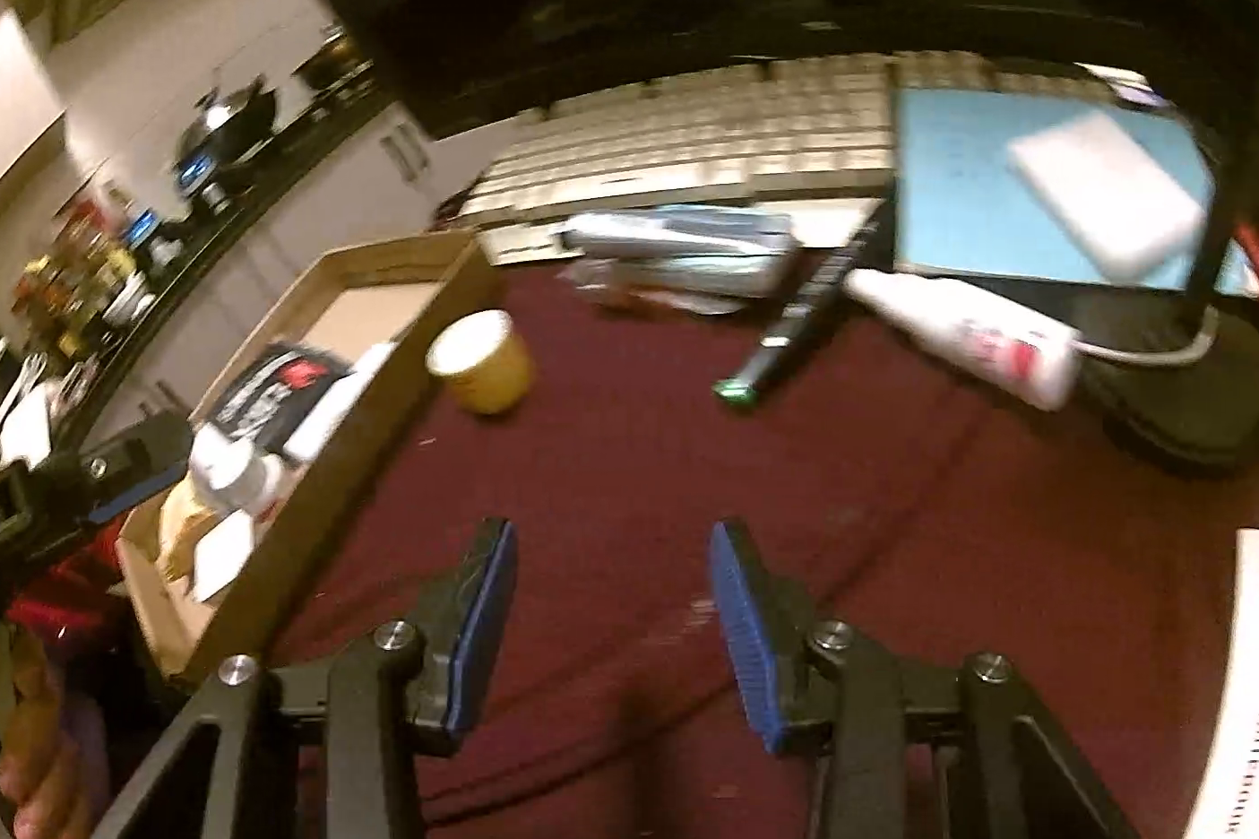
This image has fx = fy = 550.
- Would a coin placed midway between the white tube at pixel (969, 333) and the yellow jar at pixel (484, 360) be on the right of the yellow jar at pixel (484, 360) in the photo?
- Yes
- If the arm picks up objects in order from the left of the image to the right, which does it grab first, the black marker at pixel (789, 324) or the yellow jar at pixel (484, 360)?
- The yellow jar
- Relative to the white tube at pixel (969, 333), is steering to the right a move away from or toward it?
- Toward
